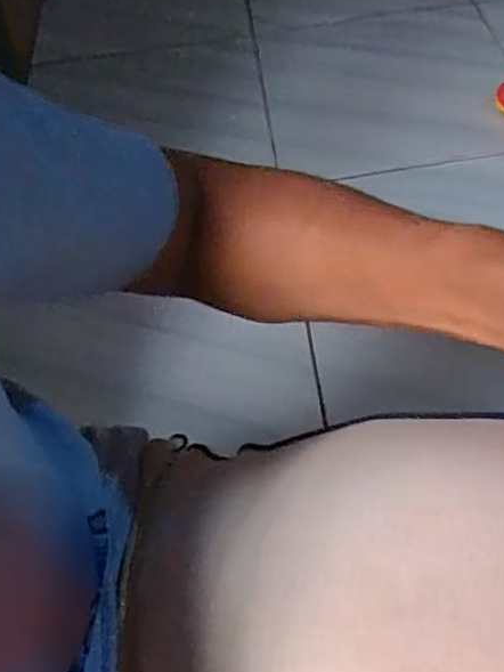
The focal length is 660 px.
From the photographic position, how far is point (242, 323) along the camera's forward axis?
0.78 meters

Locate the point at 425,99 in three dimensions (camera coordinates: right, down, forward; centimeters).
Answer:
(27.0, -36.6, 98.7)

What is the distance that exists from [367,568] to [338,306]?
0.398 ft

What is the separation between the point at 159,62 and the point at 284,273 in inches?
38.33

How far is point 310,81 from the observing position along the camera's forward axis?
108.7cm

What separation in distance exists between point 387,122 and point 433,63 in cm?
14.1

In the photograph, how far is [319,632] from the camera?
0.26m

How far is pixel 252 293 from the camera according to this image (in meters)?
0.37

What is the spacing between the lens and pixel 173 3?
124.0 centimetres

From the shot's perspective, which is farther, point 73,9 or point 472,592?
point 73,9

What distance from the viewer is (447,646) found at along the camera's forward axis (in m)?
0.22

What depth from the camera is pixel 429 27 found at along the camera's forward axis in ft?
3.58

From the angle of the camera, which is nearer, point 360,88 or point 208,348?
point 208,348

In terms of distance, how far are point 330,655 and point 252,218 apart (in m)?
0.20

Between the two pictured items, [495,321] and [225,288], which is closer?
[495,321]

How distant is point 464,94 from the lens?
3.175 ft

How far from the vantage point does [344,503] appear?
0.27 metres

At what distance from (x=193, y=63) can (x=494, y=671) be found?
1143 millimetres

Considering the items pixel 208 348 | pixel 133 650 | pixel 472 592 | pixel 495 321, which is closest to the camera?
pixel 472 592

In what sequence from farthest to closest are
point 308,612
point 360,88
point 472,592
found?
point 360,88, point 308,612, point 472,592

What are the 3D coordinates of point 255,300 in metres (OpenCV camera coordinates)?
(0.003, -0.020, 0.370)

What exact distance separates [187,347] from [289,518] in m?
0.52

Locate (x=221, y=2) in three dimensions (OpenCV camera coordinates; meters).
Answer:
(-0.058, -0.636, 1.213)
